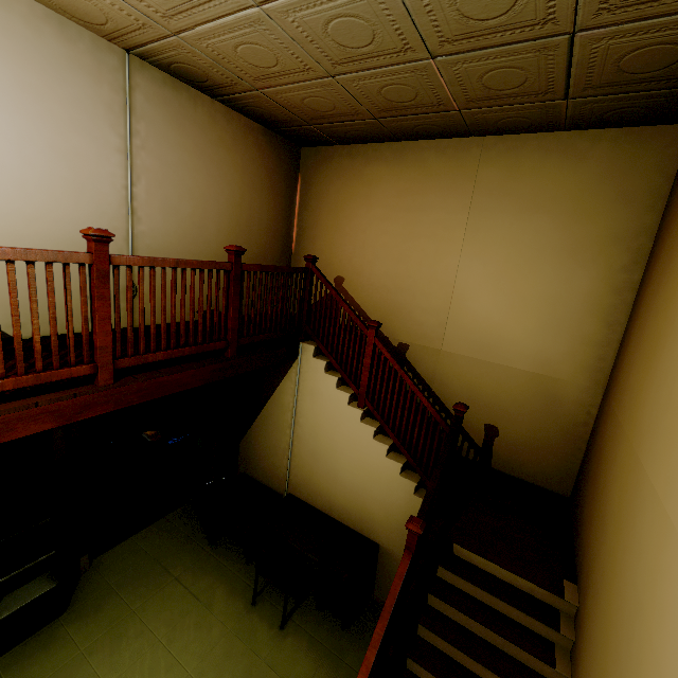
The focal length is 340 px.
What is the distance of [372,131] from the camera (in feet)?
15.1

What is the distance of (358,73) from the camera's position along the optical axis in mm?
3199

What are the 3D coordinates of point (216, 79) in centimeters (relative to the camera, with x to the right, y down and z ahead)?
(-133, -281, 368)

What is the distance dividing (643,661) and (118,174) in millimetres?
5370

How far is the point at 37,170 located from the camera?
2979 millimetres

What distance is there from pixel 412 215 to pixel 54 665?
252 inches

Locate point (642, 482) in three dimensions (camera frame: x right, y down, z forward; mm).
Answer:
(2032, 961, 2270)

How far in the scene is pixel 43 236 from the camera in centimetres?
312

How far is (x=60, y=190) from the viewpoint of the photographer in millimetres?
3145

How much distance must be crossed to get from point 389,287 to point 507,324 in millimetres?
1737

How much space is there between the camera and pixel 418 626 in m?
3.05

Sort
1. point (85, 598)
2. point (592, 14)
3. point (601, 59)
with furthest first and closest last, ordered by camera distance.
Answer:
point (85, 598), point (601, 59), point (592, 14)

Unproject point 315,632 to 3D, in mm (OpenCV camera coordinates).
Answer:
(-268, 3310, 3816)

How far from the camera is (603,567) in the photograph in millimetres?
2561

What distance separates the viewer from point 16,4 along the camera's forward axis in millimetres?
2658

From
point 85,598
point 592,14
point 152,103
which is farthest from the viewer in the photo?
point 85,598

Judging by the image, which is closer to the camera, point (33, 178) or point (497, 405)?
point (33, 178)

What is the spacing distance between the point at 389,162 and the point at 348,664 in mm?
6177

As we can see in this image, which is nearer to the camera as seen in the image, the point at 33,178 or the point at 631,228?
the point at 33,178

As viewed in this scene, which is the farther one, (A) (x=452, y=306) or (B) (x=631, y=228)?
(A) (x=452, y=306)

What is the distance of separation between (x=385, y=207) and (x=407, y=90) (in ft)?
5.73

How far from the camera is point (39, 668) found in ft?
10.5

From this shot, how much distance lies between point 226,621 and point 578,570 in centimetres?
370
